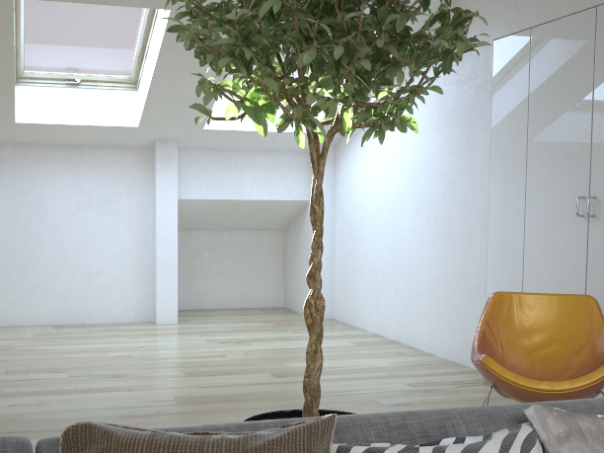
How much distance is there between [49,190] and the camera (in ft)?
26.2

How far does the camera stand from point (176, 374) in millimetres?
5801

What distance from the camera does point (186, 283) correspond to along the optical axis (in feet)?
30.4

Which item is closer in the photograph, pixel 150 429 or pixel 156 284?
pixel 150 429

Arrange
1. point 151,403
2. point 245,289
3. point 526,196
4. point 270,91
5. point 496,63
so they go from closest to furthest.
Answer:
point 270,91 → point 151,403 → point 526,196 → point 496,63 → point 245,289

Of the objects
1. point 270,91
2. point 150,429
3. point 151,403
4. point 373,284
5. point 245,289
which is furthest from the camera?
point 245,289

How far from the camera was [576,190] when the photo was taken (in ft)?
16.5

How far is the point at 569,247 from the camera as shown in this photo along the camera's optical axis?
5088 millimetres

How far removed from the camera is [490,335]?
14.1 feet

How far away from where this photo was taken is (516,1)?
5.67 meters

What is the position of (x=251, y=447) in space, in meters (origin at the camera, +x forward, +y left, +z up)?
(1.66, 0.10, -0.42)

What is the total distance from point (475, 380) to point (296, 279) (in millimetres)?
3688

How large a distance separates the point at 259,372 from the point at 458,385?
1.33 metres

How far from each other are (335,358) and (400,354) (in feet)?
1.79

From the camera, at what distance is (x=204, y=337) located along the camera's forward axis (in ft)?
24.4

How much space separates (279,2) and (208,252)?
291 inches

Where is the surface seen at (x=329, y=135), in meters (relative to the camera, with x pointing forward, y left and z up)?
(2.31, -0.07, 0.24)

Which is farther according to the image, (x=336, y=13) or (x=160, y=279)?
(x=160, y=279)

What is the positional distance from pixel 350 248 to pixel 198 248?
186cm

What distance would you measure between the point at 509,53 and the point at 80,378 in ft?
11.4

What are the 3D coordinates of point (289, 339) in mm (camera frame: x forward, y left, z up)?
(7320, 104, -955)

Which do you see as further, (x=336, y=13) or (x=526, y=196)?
(x=526, y=196)

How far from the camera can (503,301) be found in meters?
4.39
